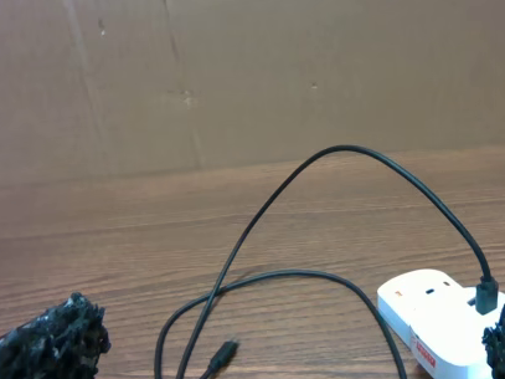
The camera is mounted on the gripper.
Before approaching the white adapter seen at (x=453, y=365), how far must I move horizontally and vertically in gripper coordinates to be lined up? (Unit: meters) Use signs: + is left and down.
[-0.086, 0.126]
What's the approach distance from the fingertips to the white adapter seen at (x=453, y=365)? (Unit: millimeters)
93
